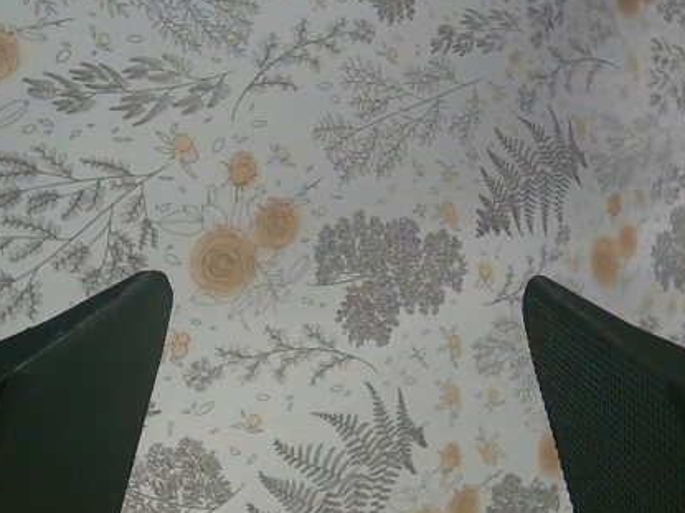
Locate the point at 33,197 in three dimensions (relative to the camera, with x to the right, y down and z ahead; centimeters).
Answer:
(-15.1, -2.9, 31.5)

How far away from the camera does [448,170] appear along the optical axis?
1.547 feet

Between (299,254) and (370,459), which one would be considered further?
(370,459)

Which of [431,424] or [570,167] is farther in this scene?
[570,167]

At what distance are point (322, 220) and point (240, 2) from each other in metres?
0.142

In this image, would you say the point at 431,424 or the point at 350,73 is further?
the point at 431,424

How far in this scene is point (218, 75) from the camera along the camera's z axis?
0.370 meters

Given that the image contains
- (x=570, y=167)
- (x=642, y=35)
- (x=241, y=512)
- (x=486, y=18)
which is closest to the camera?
(x=241, y=512)

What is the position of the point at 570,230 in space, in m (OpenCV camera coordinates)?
(0.195, -0.023, 0.552)

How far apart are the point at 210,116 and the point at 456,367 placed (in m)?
0.248

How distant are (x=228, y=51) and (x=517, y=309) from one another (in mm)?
294

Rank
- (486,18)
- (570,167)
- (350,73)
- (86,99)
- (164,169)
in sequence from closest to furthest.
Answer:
(86,99)
(164,169)
(350,73)
(486,18)
(570,167)

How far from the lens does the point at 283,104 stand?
394 mm

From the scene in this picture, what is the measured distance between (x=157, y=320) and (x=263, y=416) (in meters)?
0.250

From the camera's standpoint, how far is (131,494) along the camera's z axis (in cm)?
34.0

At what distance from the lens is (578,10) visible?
0.569m

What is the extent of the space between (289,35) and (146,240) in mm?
157

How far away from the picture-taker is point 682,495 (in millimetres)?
80

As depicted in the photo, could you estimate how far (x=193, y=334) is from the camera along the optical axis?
0.360 m

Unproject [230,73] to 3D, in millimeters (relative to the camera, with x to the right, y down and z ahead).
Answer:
(-66, -108, 375)

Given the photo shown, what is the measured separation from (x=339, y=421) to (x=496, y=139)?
246 mm

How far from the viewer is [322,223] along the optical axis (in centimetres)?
40.9

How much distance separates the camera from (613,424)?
0.327 feet
